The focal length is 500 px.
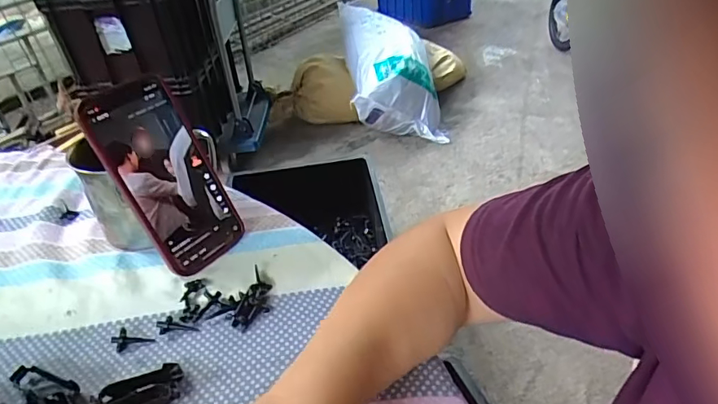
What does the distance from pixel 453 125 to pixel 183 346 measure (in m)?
2.044

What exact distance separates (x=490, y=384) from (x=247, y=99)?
173.4 cm

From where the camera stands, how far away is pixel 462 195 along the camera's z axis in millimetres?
1883

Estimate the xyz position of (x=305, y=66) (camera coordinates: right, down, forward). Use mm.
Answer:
(-257, -652, 2405)

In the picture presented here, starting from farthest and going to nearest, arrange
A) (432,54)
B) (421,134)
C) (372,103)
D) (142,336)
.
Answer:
1. (432,54)
2. (421,134)
3. (372,103)
4. (142,336)

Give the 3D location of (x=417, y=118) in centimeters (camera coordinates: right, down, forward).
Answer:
(25.3, -36.3, 217.3)

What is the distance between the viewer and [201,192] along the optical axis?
1.445 ft

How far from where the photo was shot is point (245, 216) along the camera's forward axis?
1.610 ft

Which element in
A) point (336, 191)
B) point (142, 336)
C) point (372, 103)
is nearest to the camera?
point (142, 336)

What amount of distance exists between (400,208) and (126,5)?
1.179 metres

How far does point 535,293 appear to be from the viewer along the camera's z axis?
0.298m

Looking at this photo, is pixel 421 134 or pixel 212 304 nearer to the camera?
pixel 212 304

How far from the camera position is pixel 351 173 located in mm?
1464

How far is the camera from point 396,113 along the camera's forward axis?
2.103 metres

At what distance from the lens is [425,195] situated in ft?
6.147

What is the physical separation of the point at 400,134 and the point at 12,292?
188.1 centimetres

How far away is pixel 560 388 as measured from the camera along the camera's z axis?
1191 mm

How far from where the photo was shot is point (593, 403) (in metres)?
1.154

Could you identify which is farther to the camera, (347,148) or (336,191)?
(347,148)

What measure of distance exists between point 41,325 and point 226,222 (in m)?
0.163

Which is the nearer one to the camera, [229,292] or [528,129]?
[229,292]

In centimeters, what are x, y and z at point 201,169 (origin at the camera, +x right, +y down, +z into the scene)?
(-13.9, -2.8, 44.0)

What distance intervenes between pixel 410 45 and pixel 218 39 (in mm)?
973
